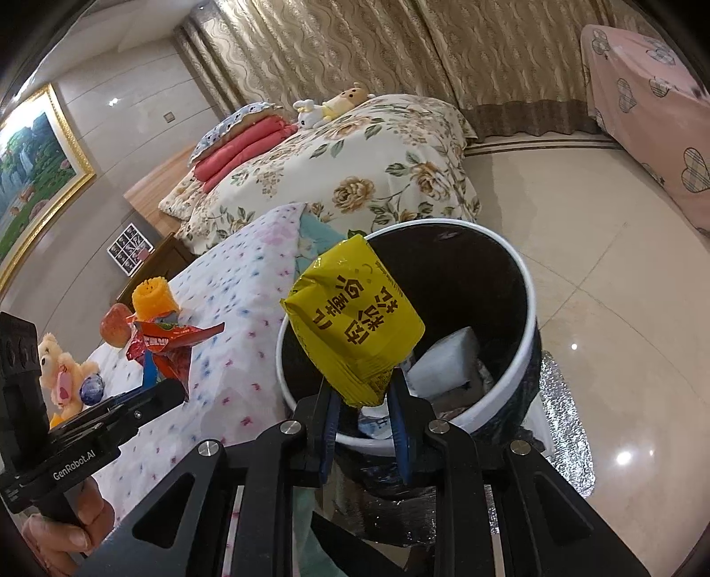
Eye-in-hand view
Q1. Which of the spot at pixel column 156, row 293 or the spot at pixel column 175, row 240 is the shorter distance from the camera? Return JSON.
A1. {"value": "spot at pixel column 156, row 293"}

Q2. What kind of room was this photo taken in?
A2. It looks like a bedroom with a shiny tiled floor.

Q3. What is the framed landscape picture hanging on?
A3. The wall on the left.

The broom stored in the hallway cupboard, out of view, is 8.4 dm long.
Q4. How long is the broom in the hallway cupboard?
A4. The broom in the hallway cupboard is 8.4 dm long.

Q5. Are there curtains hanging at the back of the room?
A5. Yes, there are.

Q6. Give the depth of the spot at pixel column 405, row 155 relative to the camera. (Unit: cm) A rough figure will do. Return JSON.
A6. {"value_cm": 70}

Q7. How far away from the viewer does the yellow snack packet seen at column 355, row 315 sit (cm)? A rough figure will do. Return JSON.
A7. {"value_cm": 9}

